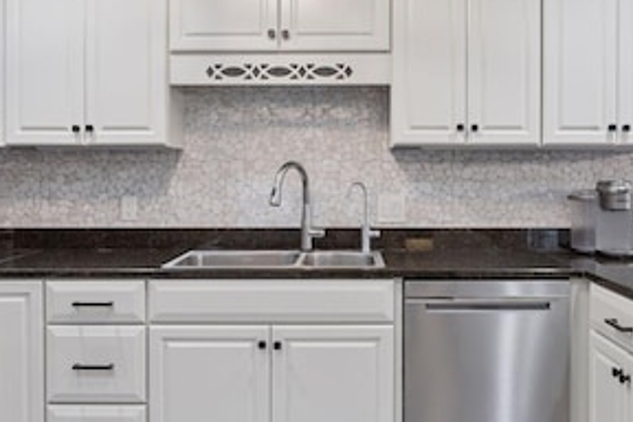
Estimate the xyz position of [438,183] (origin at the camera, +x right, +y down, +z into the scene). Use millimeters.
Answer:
(561, -131, 3266)

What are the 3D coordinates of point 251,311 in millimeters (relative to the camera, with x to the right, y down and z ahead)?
(-238, 364, 2658)

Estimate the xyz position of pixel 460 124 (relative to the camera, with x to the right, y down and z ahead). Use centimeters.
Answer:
(60, -36, 293)

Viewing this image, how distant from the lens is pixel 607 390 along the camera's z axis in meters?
2.44

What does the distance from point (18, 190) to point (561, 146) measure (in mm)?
2420

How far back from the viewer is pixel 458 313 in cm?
263

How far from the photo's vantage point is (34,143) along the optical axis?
299 centimetres

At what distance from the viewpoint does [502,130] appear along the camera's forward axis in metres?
2.94

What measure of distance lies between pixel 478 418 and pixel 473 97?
1.26 metres

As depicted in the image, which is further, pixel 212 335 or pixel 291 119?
pixel 291 119

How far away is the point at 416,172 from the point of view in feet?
10.7

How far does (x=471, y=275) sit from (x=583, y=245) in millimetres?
727

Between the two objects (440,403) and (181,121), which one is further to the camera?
(181,121)

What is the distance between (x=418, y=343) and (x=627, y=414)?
73 cm

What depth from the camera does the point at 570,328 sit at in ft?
8.69

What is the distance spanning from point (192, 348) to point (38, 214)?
115 cm

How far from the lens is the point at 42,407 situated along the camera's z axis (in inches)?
106

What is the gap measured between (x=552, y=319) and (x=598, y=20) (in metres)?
1.25

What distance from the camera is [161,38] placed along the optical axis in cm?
294

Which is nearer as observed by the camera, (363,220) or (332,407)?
(332,407)

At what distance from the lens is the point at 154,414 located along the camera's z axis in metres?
2.69
